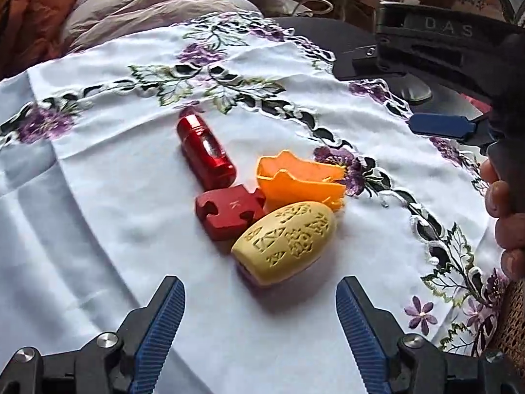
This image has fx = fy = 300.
1. If columns are counted from the image's left edge, is the red cylinder seen at (206, 152)'s column number minus the orange star-shaped cutter seen at (298, 180)'s negative or positive?
(A) negative (B) positive
(A) negative
2. If someone who confuses left with right were asked to point at the object on the left here, which would they point at, the orange star-shaped cutter seen at (298, 180) or the red cylinder seen at (206, 152)?
(A) the red cylinder (B) the orange star-shaped cutter
(B) the orange star-shaped cutter
3. In pixel coordinates with the origin at the top-left and y increasing downward, which has the larger y value: the yellow carved egg seen at (284, 241) or the orange star-shaped cutter seen at (298, 180)?
(A) the orange star-shaped cutter (B) the yellow carved egg
(B) the yellow carved egg
